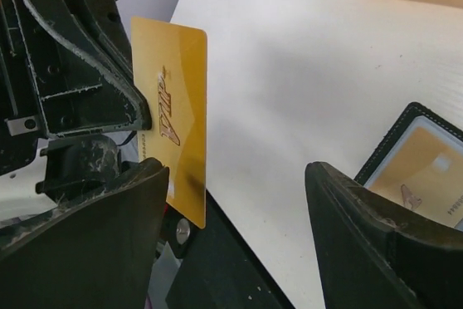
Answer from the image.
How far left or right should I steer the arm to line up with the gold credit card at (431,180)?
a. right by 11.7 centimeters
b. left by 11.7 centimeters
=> a
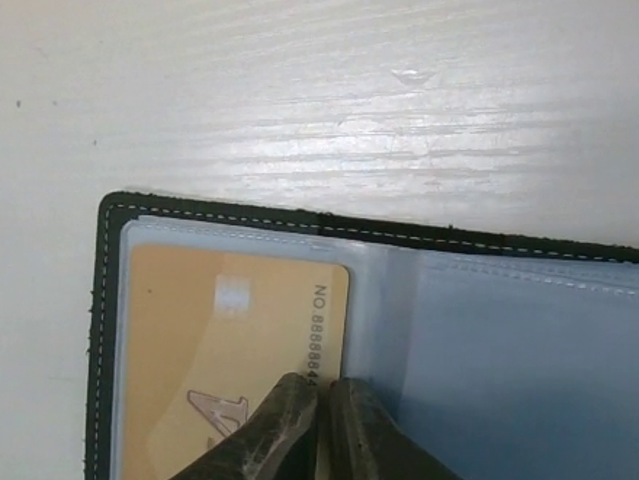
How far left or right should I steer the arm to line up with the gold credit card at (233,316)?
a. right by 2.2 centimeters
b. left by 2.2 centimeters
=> b
